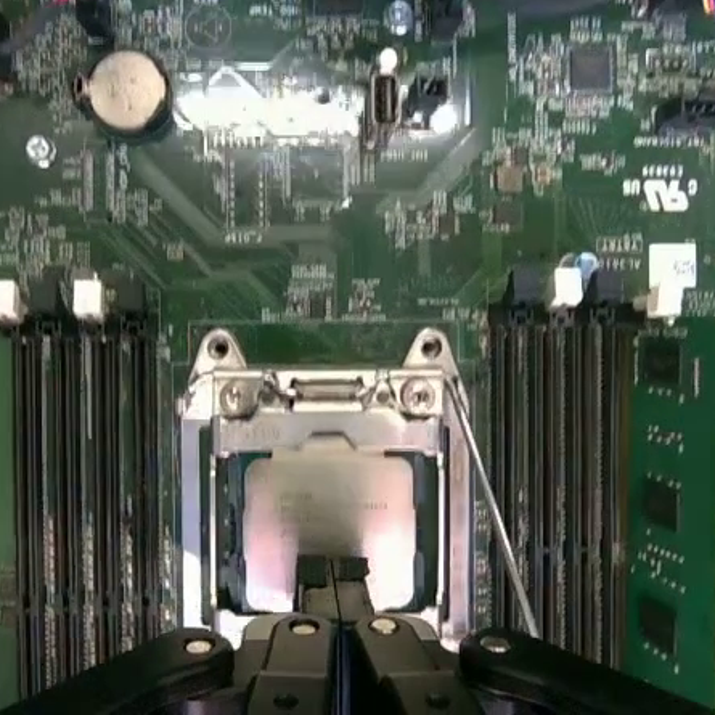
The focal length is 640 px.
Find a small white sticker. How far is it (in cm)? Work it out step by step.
Position in the image: (672, 261)
Endpoints: (649, 265), (696, 265)
Size in the image = 696 - 649 = 47 px
Real size ~ 1.3 cm
Distance from the camera = focal length * real size / size in the image = 640 * 1.3 / 47 = 17.7 cm
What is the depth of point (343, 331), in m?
0.17
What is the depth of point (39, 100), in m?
0.17
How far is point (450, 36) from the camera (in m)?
0.17
